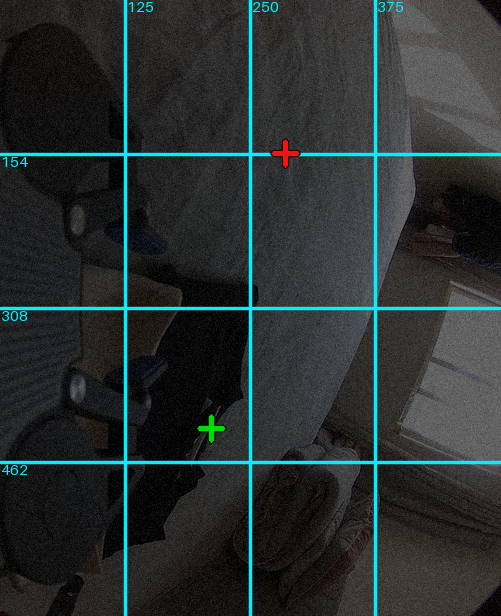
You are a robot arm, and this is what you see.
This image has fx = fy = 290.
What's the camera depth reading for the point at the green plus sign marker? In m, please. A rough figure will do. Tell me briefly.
Approximately 0.36 m.
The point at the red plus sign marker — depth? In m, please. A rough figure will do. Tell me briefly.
0.28 m or so.
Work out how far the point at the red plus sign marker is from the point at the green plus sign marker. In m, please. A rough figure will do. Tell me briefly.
Around 0.35 m.
